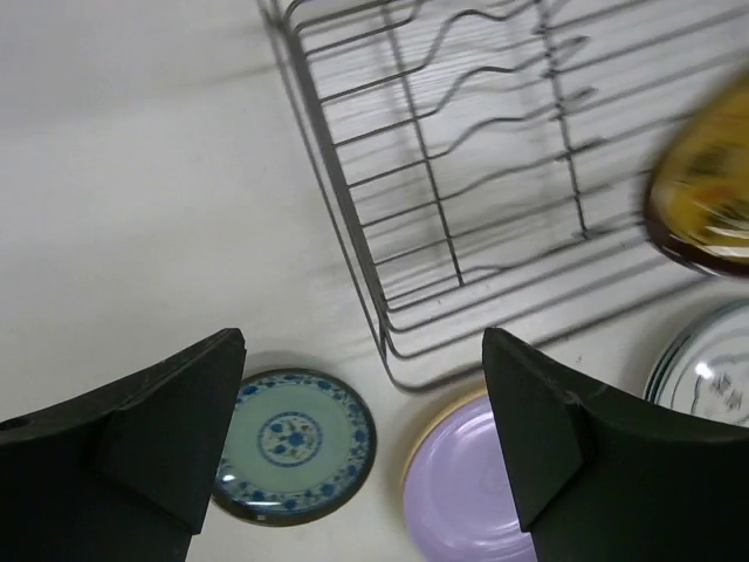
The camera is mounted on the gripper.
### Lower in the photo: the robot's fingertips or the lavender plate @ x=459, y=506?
the lavender plate @ x=459, y=506

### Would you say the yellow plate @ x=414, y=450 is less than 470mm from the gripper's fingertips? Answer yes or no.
yes

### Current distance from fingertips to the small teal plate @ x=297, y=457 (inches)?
11.3in

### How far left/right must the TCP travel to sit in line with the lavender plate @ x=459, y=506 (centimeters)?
8.3cm right

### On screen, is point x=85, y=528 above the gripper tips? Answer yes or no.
no

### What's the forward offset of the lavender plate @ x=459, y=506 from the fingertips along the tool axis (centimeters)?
2.9cm

